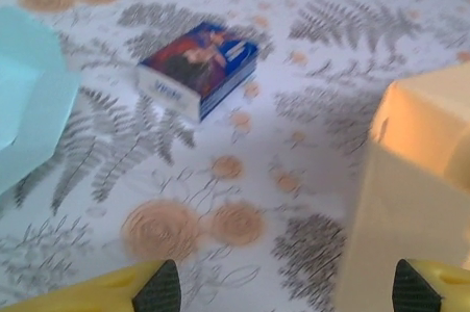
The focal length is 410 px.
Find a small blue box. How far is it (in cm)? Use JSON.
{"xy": [195, 71], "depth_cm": 26.6}
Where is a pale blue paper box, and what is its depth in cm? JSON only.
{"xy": [9, 86], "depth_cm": 25.0}
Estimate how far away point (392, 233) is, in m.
0.156
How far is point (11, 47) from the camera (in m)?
0.248
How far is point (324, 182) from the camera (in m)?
0.262
